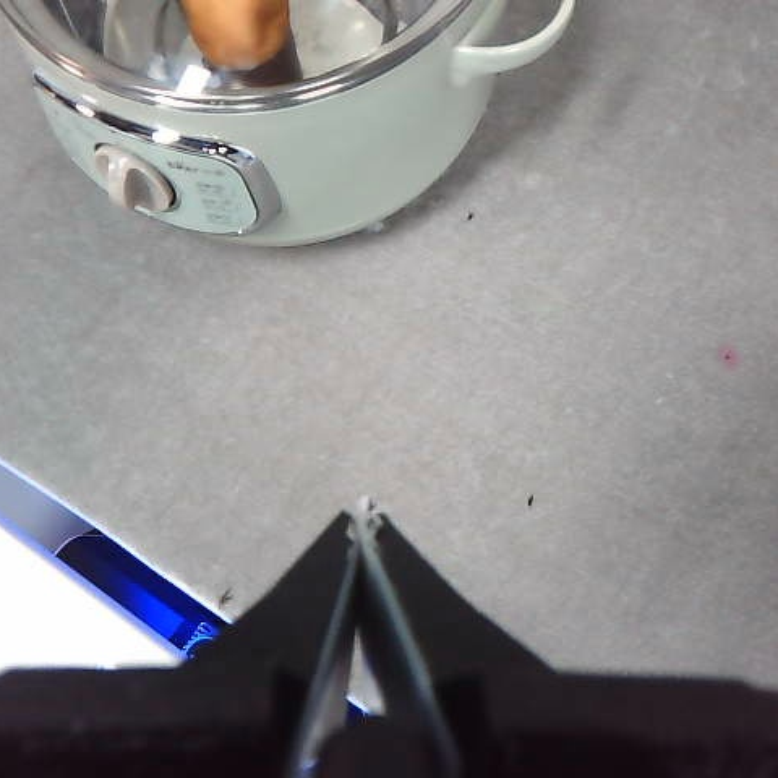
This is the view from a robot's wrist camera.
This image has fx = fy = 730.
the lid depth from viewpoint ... 414 mm.
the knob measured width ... 25 mm.
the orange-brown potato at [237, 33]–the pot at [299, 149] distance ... 87 mm.
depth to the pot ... 324 mm.
